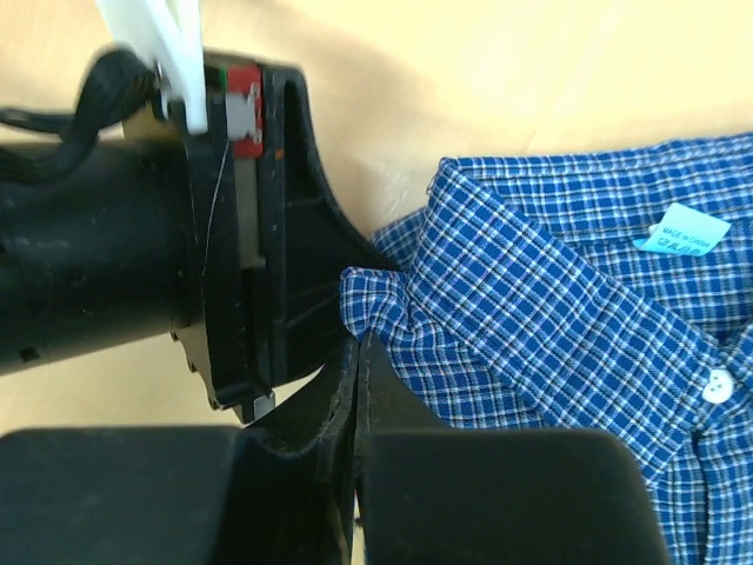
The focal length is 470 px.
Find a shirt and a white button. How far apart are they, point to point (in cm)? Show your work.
Shirt: pixel (565, 341), depth: about 16.6 cm
White button: pixel (718, 383), depth: about 16.5 cm
Gap in the image plane: about 5.7 cm
Depth gap = 16.6 - 16.5 = 0.1 cm
Total distance = sqrt(gap in the image plane^2 + depth gap^2) = sqrt(5.7^2 + 0.1^2) = 5.7 cm
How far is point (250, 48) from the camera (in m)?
0.21
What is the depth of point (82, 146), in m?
0.10
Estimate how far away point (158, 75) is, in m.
0.11
